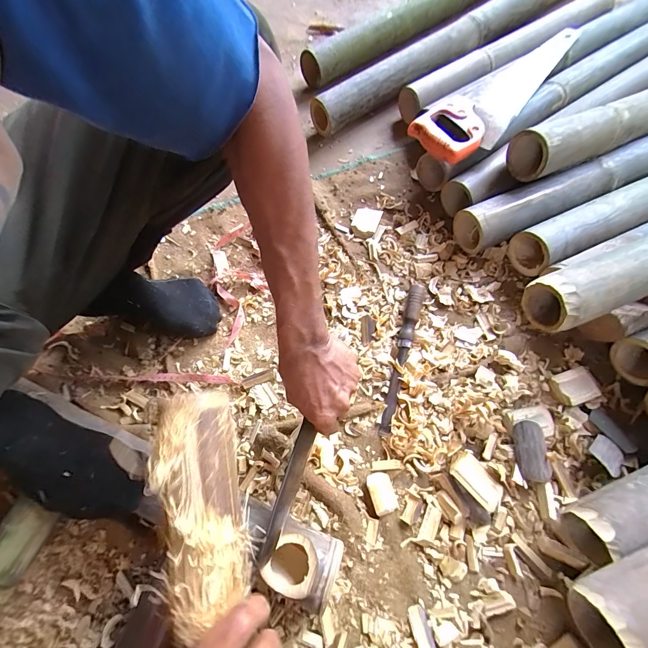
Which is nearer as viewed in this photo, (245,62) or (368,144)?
(245,62)

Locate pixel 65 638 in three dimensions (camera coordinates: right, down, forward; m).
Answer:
(-0.319, 0.387, 0.393)

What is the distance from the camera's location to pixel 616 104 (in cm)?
54.3

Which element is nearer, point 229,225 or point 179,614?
point 179,614

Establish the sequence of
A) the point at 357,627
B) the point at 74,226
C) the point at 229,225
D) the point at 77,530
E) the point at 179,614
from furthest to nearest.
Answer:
the point at 229,225
the point at 77,530
the point at 357,627
the point at 74,226
the point at 179,614

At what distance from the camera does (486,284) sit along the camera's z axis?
0.546m

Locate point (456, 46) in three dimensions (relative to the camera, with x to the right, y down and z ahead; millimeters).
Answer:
(296, -621, 713)

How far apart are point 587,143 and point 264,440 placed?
0.691 metres

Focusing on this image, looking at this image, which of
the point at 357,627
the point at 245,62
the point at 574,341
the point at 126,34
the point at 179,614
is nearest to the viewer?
the point at 126,34

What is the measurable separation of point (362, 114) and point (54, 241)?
61.8 centimetres

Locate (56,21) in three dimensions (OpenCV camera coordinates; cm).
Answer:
(-13.6, -15.3, 16.2)

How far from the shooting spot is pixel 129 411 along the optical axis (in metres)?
0.499

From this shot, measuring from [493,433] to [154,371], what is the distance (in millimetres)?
528

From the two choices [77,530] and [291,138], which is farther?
[77,530]

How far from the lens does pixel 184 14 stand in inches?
7.41

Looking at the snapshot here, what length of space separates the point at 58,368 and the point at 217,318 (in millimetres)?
271

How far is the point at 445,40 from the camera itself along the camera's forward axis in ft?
2.271

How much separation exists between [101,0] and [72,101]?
2.53 inches

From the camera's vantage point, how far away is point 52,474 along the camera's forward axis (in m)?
0.371

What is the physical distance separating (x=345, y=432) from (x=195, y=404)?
0.843 feet

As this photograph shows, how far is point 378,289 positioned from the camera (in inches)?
21.78

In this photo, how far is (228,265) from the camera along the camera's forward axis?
58.5 centimetres

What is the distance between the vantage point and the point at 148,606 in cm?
37.1
